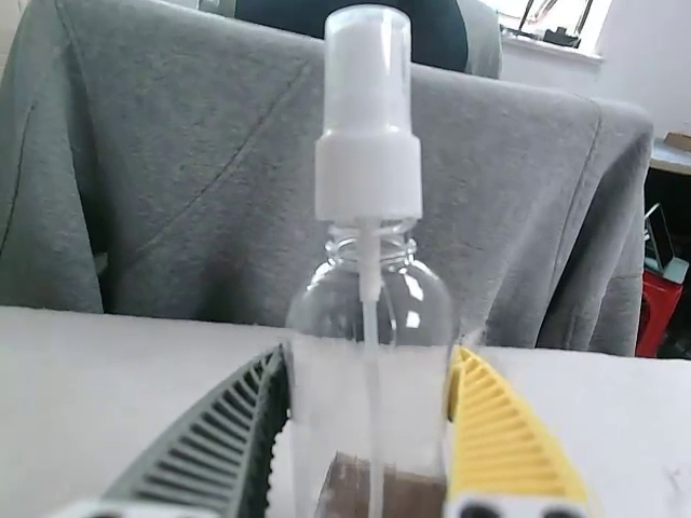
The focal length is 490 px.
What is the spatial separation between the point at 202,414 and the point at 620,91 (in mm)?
2802

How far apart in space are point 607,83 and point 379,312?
275.4cm

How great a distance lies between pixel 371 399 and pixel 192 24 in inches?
9.72

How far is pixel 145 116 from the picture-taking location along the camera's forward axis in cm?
30.7

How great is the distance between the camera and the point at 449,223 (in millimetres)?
356

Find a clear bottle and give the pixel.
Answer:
(367, 314)

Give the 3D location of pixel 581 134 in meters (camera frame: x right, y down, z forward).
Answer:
(0.179, -0.088, 0.359)

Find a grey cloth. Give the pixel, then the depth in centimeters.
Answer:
[162, 173], 33.0 centimeters

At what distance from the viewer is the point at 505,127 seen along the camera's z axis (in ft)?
1.095

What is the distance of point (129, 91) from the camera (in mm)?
296

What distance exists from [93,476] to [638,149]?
1.333 feet

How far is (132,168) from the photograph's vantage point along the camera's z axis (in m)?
0.328

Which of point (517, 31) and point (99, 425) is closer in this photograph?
point (99, 425)

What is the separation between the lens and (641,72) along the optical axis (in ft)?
7.629

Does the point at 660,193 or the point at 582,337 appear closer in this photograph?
the point at 582,337

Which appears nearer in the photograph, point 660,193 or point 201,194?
point 201,194

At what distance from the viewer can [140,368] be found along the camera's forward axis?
0.917 feet

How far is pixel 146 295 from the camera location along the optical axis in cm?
37.2

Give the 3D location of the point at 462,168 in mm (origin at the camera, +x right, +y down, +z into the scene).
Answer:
(88, -60, 341)
